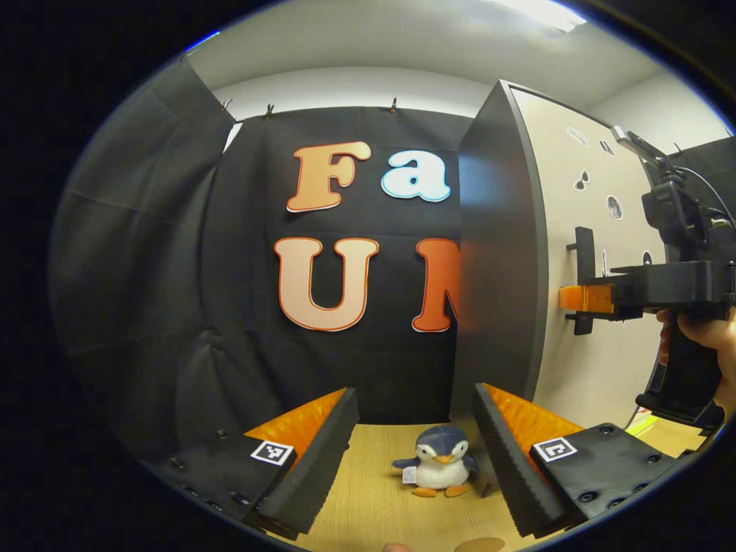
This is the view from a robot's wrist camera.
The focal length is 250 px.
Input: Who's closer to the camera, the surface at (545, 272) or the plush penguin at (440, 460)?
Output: The surface at (545, 272).
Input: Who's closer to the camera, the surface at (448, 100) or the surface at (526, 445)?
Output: The surface at (526, 445).
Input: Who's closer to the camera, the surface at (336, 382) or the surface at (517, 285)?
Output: The surface at (517, 285).
